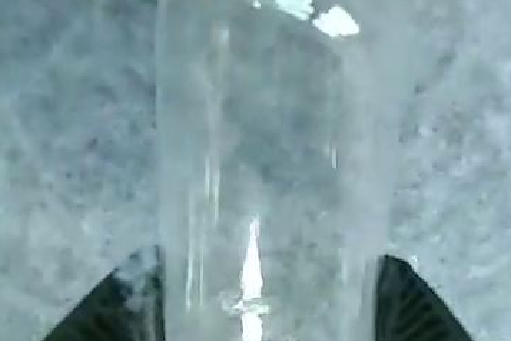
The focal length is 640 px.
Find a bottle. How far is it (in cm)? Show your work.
Position in the image: (279, 88)
Opposite edges: (157, 154), (392, 155)
Size in the image = sqrt((392 - 157)^2 + (155 - 154)^2) = 235 px
True size ≈ 4.7 cm
Distance = focal length * true size / size in the image = 640 * 4.7 / 235 = 12.8 cm
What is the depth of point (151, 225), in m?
0.133
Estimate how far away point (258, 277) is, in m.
0.131
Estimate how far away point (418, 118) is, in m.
0.132
